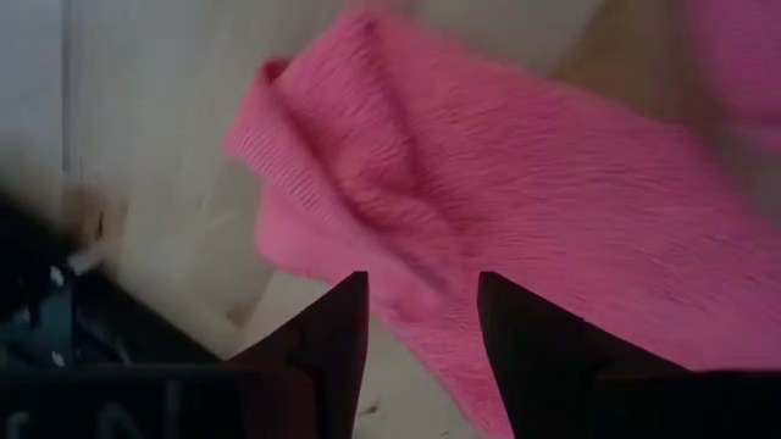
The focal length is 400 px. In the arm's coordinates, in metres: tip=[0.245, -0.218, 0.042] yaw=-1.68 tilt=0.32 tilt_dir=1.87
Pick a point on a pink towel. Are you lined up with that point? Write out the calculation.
Pink towel: pixel (448, 168)
Where the gripper would land: (456, 219)
Error right in the image ≈ -0.004 m
Error up in the image ≈ 0.019 m
Image right, in the arm's axes = (cos(yaw), sin(yaw)) = (cos(-1.68), sin(-1.68)) = (-0.109, -0.994)
Image up, in the arm's axes = (-sin(yaw), cos(yaw)) = (0.994, -0.109)
Move = error right × image right + error up × image up = -0.004 × (-0.109, -0.994) + 0.019 × (0.994, -0.109) = (0.019, 0.002) m
Target = tip + move = (0.245, -0.218) + (0.019, 0.002) = (0.264, -0.216) m
Distance to move = √(0.019² + 0.002²) = 0.019 m
Lined up (within 0.02 m)? 0.019 < 0.02, so yes
